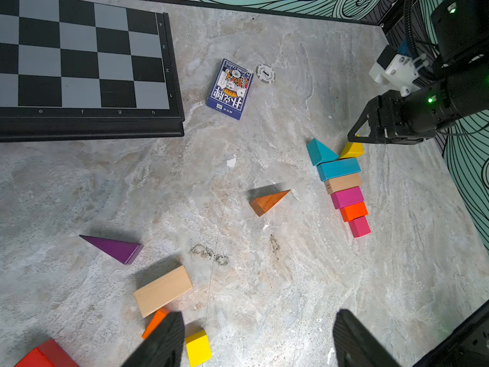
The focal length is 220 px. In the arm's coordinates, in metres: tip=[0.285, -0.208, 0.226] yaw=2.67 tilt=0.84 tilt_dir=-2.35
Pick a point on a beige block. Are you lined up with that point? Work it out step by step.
Beige block: pixel (172, 285)
Spot straight below the gripper: (205, 289)
Offset right in the image ~ -0.041 m
Offset up in the image ~ 0.007 m
Image right, in the arm's axes = (cos(yaw), sin(yaw)) = (cos(2.67), sin(2.67)) = (-0.891, 0.454)
Image up, in the arm's axes = (-sin(yaw), cos(yaw)) = (-0.454, -0.891)
Move = offset right * image right + offset up * image up = -0.041 * (-0.891, 0.454) + 0.007 * (-0.454, -0.891) = (0.033, -0.025) m
New position = tip + move = (0.285, -0.208) + (0.033, -0.025) = (0.318, -0.233) m
Length of the move = sqrt(0.033**2 + (-0.025)**2) = 0.041 m
Lined up (within 0.02 m)? 0.041 >= 0.02, so no
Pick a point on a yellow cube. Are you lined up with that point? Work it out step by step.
Yellow cube: pixel (198, 343)
Spot straight below the gripper: (205, 289)
Offset right in the image ~ -0.006 m
Offset up in the image ~ -0.054 m
Image right, in the arm's axes = (cos(yaw), sin(yaw)) = (cos(2.67), sin(2.67)) = (-0.891, 0.454)
Image up, in the arm's axes = (-sin(yaw), cos(yaw)) = (-0.454, -0.891)
Move = offset right * image right + offset up * image up = -0.006 * (-0.891, 0.454) + (-0.054) * (-0.454, -0.891) = (0.030, 0.045) m
New position = tip + move = (0.285, -0.208) + (0.030, 0.045) = (0.315, -0.163) m
Length of the move = sqrt(0.030**2 + 0.045**2) = 0.054 m
Lined up (within 0.02 m)? 0.054 >= 0.02, so no
